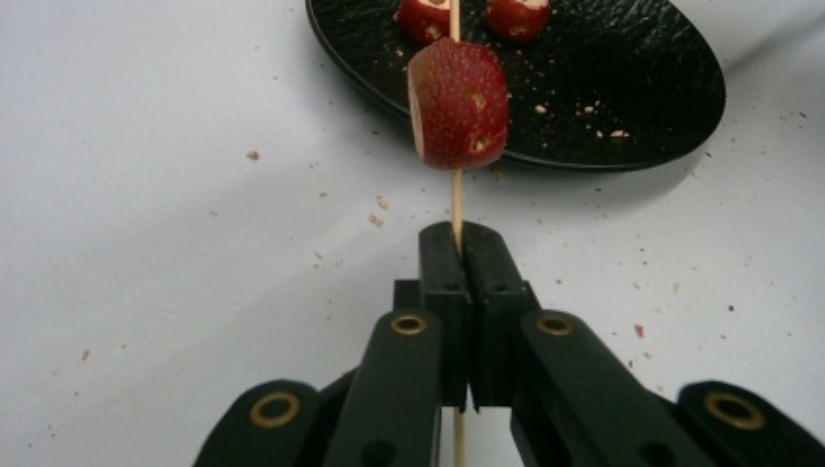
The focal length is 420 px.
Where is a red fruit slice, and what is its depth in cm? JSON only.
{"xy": [456, 82], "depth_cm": 7.8}
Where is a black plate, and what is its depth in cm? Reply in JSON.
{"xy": [619, 72], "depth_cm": 21.7}
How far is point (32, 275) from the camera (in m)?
0.124
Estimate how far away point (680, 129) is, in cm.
18.2
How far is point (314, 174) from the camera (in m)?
0.162
